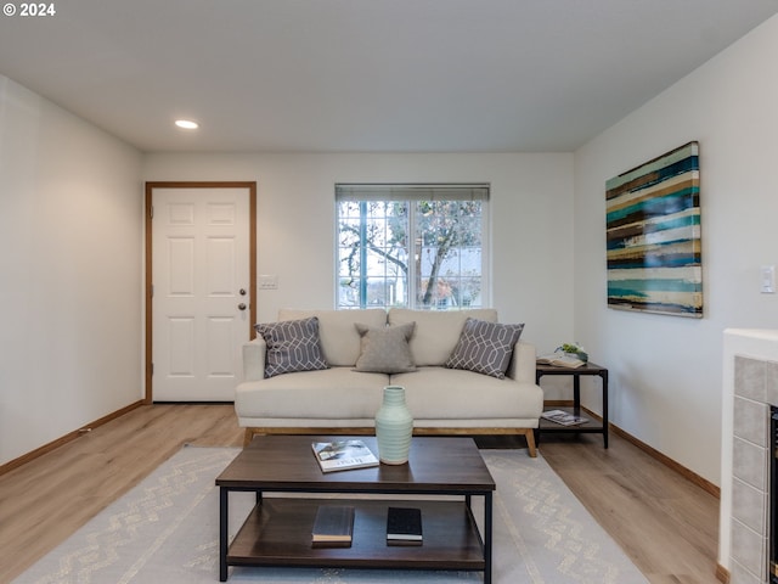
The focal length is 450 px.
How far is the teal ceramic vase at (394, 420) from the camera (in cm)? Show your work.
Edges: (394, 385), (394, 465)
Real span ≈ 30.9 cm
Apparent span = 465 − 385 = 80 px
Distance from the camera = focal length × real span / apparent span = 450 × 30.9 / 80 = 173.8 cm
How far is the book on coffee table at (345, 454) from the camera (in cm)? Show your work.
Edges: (315, 458), (372, 451)
Real span ≈ 22.9 cm
Apparent span = √((372 − 315)² + (458 − 451)²) = 57 px
Distance from the camera = focal length × real span / apparent span = 450 × 22.9 / 57 = 180.8 cm
